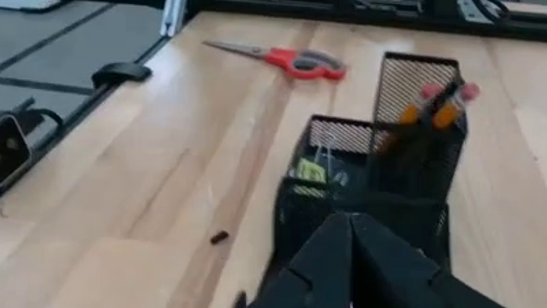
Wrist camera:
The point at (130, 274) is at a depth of 28.1 centimetres.
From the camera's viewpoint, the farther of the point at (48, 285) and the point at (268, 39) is the point at (268, 39).
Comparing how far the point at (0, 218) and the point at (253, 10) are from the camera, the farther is the point at (253, 10).
